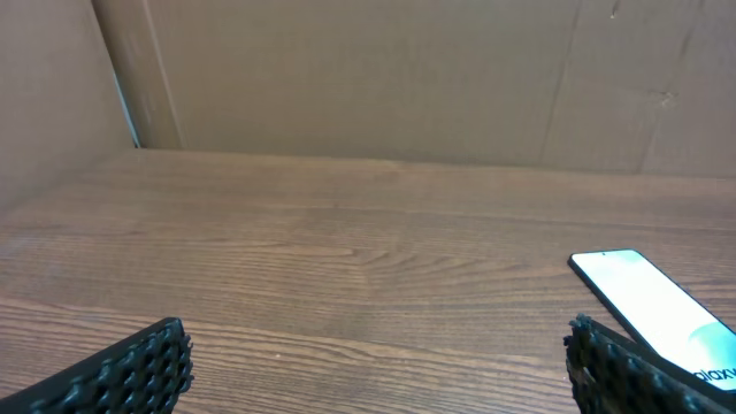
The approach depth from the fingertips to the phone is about 16.2 cm.
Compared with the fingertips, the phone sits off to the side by 24.7 cm to the right.
